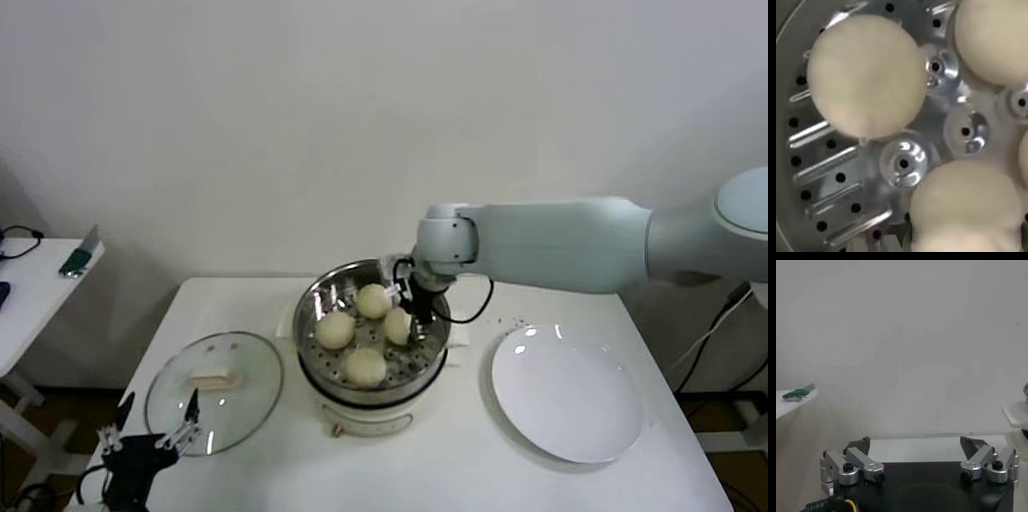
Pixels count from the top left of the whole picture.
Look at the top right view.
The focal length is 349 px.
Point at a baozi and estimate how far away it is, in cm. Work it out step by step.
Location: (868, 76)
Opposite edges: (847, 18), (886, 135)
Size in the image = √((886 − 847)² + (135 − 18)²) = 123 px
Actual size ≈ 7.4 cm
Depth = focal length × actual size / size in the image = 349 × 7.4 / 123 = 21.0 cm
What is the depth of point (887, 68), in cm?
20.6
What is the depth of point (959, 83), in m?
0.257
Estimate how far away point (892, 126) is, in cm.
21.3
